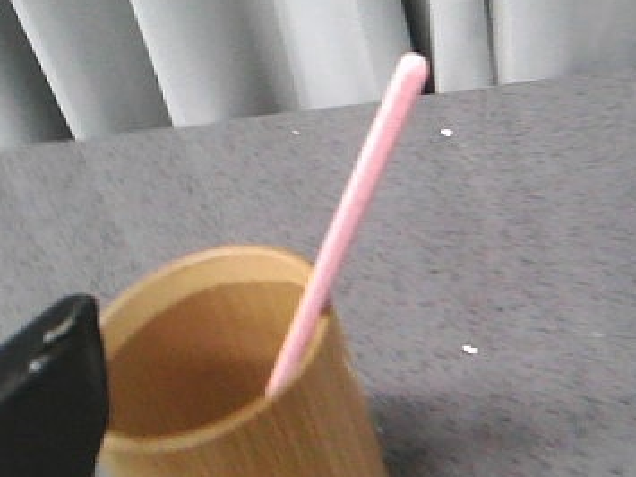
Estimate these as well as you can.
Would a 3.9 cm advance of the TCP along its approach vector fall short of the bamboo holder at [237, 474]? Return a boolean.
true
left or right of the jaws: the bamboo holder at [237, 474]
Relative to my fingers, the bamboo holder at [237, 474] is on my left.
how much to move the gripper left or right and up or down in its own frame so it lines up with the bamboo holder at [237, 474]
To center the bamboo holder at [237, 474] on the tool axis, the gripper moves 4.3 cm left and 10.9 cm down.
